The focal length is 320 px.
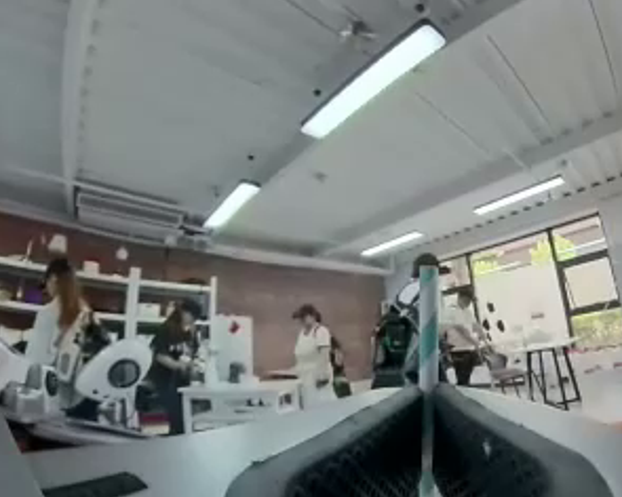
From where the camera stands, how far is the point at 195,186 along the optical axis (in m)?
3.936

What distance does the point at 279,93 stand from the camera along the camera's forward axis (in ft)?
8.029

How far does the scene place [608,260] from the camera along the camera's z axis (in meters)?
3.183

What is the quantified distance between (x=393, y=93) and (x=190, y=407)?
291.6 centimetres

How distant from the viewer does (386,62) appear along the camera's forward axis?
5.346 ft

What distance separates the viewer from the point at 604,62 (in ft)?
5.104

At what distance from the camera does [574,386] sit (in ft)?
8.544

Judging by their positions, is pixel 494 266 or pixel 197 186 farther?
pixel 494 266

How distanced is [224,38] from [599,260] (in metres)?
5.133

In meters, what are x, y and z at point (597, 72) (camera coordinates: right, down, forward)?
(2.226, -1.497, 1.675)

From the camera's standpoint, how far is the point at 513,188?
3.647 meters

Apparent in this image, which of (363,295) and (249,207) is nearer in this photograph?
(249,207)

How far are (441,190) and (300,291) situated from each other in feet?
9.162

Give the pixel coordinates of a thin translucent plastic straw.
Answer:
[424, 331]

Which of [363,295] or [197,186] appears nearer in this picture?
[197,186]

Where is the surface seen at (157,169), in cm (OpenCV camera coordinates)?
(-173.0, -83.7, 358.2)

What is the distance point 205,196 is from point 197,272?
118.5cm

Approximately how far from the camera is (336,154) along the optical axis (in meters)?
3.215
